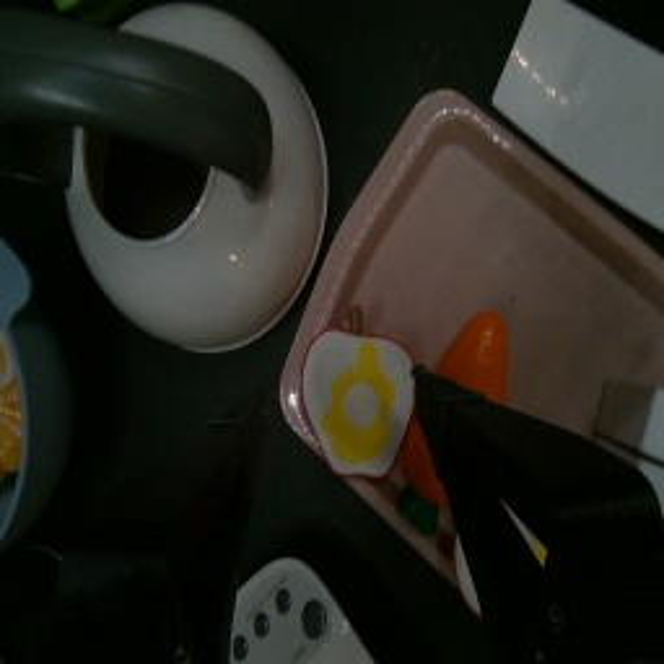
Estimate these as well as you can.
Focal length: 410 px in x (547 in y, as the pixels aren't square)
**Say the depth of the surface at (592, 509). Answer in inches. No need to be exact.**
3 inches

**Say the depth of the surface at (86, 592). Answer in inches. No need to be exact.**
3 inches

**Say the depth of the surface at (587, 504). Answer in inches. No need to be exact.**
3 inches

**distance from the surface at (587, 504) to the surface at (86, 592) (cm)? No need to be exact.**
9 centimetres

